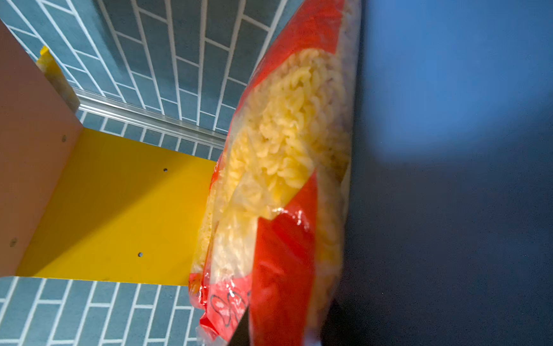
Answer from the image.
Of the point at (x=58, y=291) and the point at (x=243, y=46), the camera is closer to the point at (x=243, y=46).
The distance from the camera to the point at (x=339, y=53) is 3.7 inches.
The depth of the point at (x=280, y=344) is 2.3 inches.
Relative to the camera, the point at (x=249, y=320) sits at a depth of 2.5 inches.
The point at (x=115, y=208) sits 13.3 inches from the camera.
From where the picture was taken, the point at (x=140, y=165) is about 14.5 inches away.
